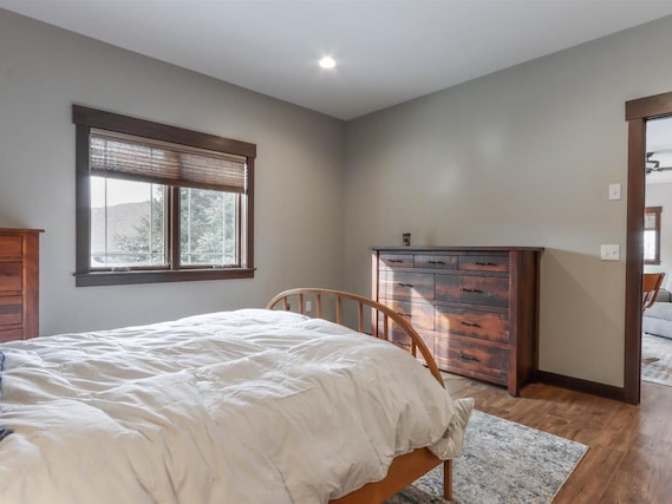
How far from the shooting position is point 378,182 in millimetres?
4395

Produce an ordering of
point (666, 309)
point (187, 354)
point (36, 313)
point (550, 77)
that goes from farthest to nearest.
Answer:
point (666, 309)
point (550, 77)
point (36, 313)
point (187, 354)

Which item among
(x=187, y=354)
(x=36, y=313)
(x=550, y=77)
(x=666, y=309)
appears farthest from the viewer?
(x=666, y=309)

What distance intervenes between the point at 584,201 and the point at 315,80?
251cm

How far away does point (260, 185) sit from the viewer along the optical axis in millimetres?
3989

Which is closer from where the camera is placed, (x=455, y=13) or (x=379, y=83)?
(x=455, y=13)

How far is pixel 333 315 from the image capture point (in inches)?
181

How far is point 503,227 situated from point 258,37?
8.26 feet

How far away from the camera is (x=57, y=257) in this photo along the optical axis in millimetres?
2861

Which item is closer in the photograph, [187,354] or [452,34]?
[187,354]

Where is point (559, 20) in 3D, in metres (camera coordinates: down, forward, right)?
(-1.58, 2.61, 1.53)

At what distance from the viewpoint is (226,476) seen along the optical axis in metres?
0.92

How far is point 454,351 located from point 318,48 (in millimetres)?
2649

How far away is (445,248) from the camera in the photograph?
3.14 meters

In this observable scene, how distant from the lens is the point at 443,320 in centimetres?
321

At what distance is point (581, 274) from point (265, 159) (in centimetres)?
304

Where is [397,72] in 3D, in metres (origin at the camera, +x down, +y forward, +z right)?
(-1.59, 3.43, 0.55)

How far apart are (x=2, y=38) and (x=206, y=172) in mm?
1571

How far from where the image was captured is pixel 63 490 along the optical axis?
2.50ft

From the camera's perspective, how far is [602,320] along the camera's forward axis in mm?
2812

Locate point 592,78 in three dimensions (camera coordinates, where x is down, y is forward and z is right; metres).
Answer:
(-1.30, 2.86, 1.93)

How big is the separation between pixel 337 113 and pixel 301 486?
4.16 metres

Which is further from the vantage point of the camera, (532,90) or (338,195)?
(338,195)
